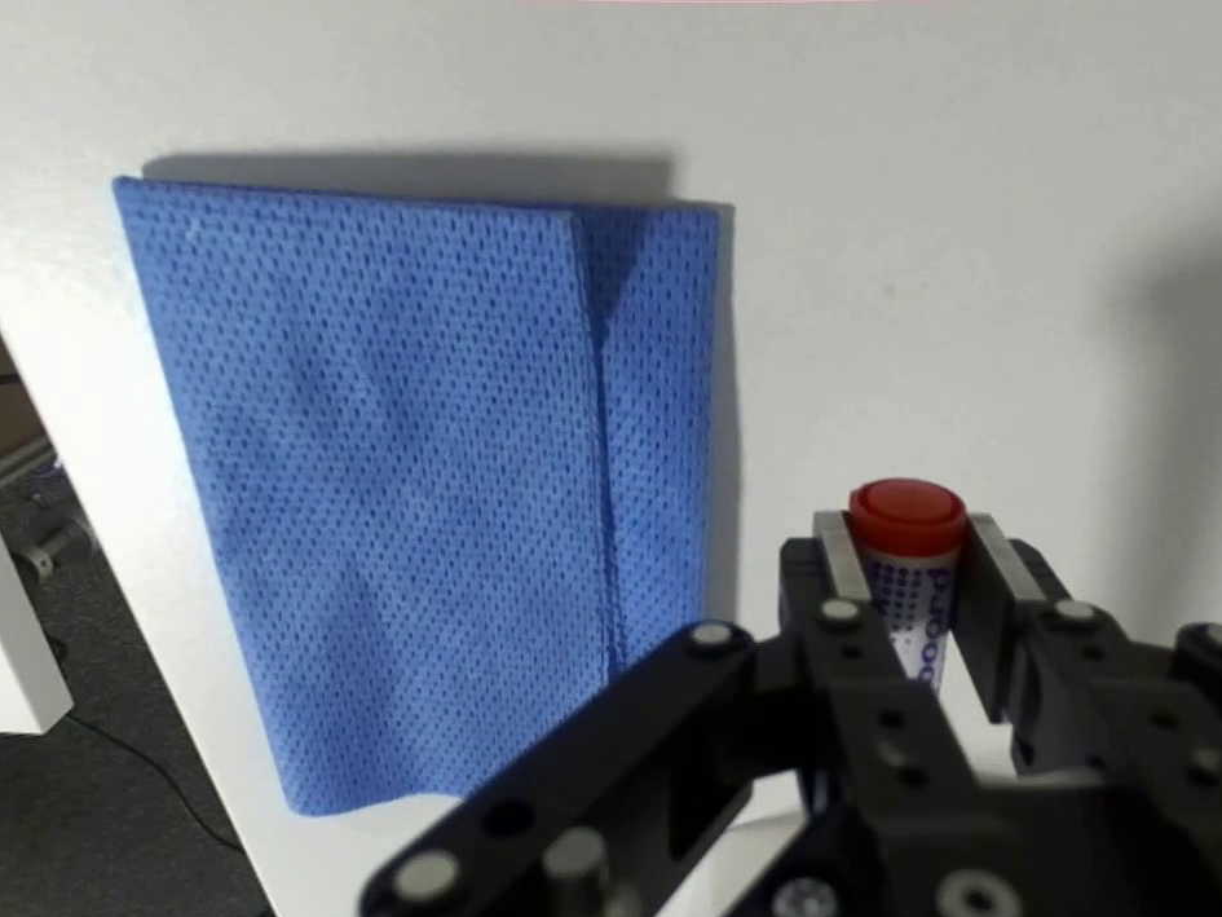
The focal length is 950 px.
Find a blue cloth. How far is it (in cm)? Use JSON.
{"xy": [436, 353], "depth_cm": 22.1}
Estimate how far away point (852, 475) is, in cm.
24.5
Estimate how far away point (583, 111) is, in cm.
20.4
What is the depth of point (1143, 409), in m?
0.231
